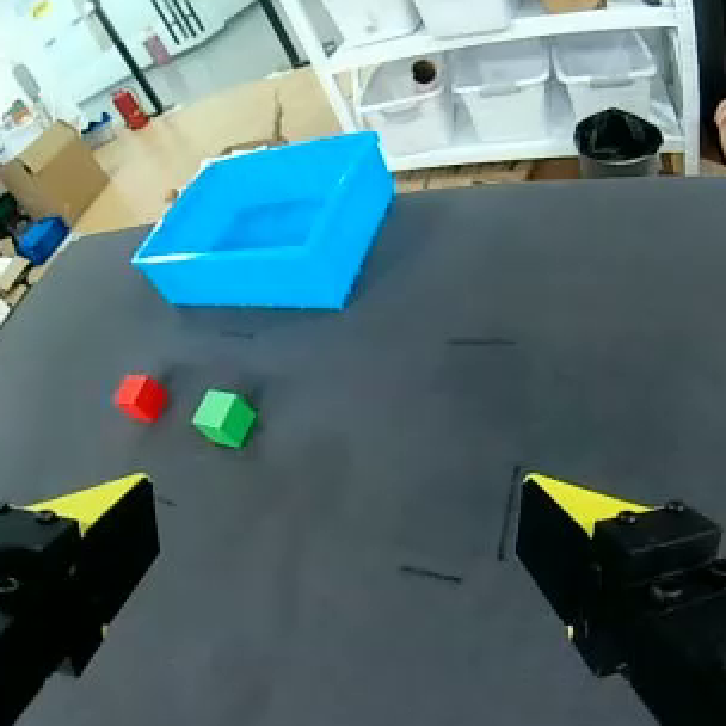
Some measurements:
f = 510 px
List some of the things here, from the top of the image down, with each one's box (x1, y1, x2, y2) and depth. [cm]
1. clear plastic storage box: [554, 31, 657, 124]; 126.2 cm
2. clear plastic storage box: [451, 41, 552, 141]; 133.7 cm
3. clear plastic storage box: [358, 60, 454, 155]; 153.2 cm
4. black trash can: [573, 107, 664, 179]; 124.7 cm
5. blue plastic bin: [131, 134, 394, 308]; 53.4 cm
6. blue plastic bin: [19, 217, 69, 265]; 261.0 cm
7. red cube: [115, 375, 170, 423]; 40.3 cm
8. green cube: [193, 389, 258, 449]; 34.9 cm

